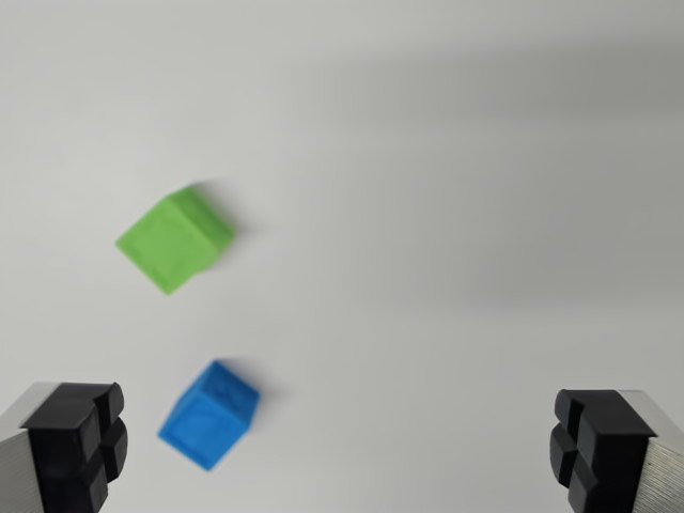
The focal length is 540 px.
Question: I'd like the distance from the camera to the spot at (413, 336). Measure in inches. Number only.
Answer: 18.5

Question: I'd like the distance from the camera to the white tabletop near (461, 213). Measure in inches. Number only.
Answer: 17.4

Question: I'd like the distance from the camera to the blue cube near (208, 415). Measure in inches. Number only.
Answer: 17.0

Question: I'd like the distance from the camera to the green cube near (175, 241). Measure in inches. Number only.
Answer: 15.7

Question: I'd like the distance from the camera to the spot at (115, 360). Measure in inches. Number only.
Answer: 18.8

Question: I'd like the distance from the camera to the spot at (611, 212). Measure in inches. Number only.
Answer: 17.3

